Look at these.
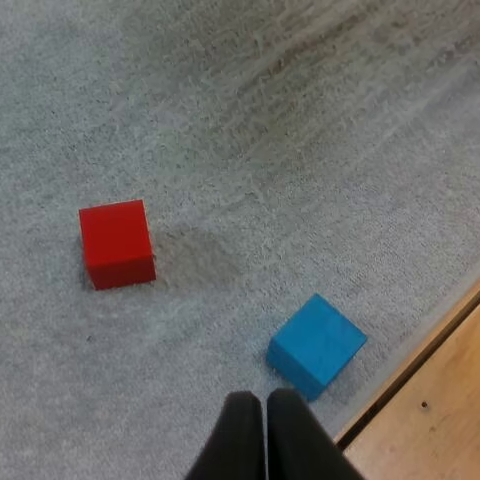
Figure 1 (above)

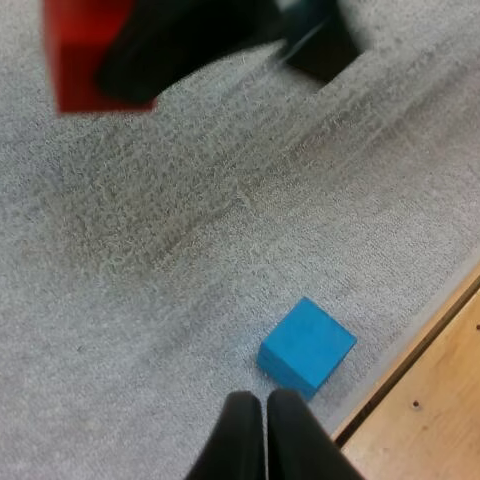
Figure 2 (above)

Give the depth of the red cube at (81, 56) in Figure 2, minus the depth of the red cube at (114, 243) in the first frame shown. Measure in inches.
-5.8 in
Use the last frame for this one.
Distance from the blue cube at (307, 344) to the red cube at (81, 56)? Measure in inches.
about 7.7 in
